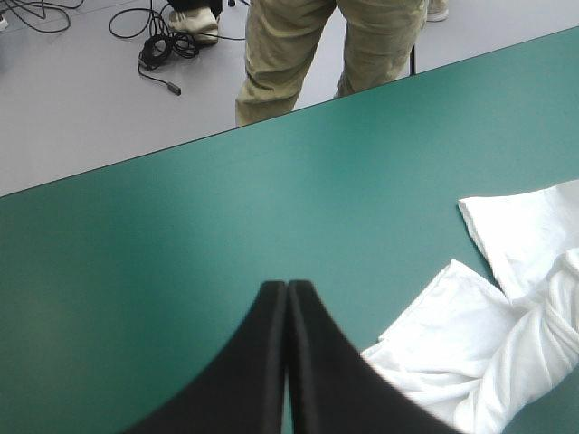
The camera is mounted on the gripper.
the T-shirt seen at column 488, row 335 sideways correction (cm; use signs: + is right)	+19.4
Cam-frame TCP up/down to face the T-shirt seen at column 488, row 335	down
